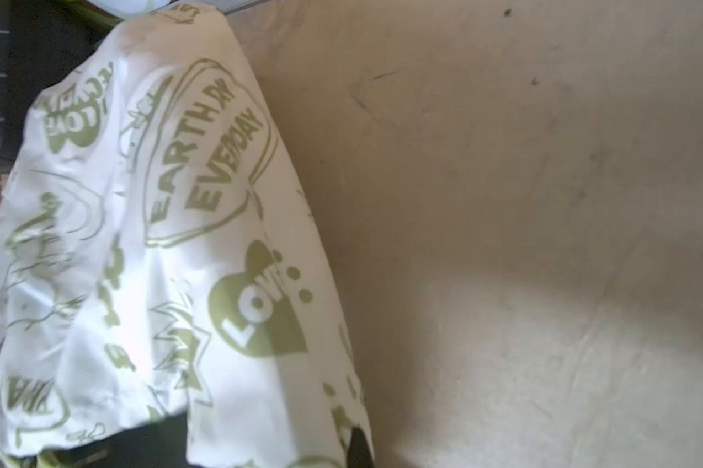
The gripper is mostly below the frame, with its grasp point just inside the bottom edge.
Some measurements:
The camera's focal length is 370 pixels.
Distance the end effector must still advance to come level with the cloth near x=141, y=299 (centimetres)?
3.2 cm
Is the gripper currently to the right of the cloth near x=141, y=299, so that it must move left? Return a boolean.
true
